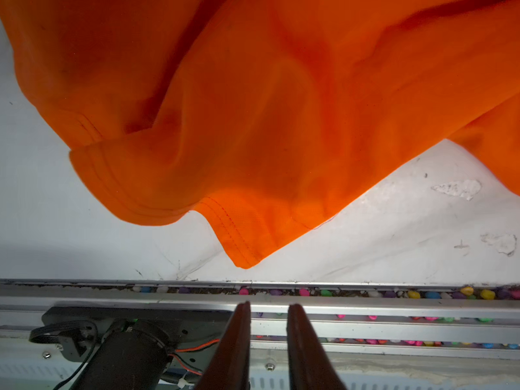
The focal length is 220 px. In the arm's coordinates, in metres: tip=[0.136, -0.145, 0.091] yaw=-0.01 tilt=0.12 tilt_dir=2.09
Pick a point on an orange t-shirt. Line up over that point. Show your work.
Orange t-shirt: at (243, 111)
Going straight down, the gripper lands at: (278, 229)
Gap right in the image ≈ -0.016 m
Gap up in the image ≈ 0.078 m
Image right, in the arm's axes = (cos(yaw), sin(yaw)) = (cos(-0.01), sin(-0.01)) = (1.000, -0.010)
Image up, in the arm's axes = (-sin(yaw), cos(yaw)) = (0.010, 1.000)
Move = gap right * image right + gap up * image up = -0.016 * (1.000, -0.010) + 0.078 * (0.010, 1.000) = (-0.015, 0.078) m
Goal = tip + move = (0.136, -0.145) + (-0.015, 0.078) = (0.121, -0.067) m
Distance to move = sqrt((-0.015)^2 + 0.078^2) = 0.079 m
Lined up before moving (within 0.02 m)? 0.079 >= 0.02, so no
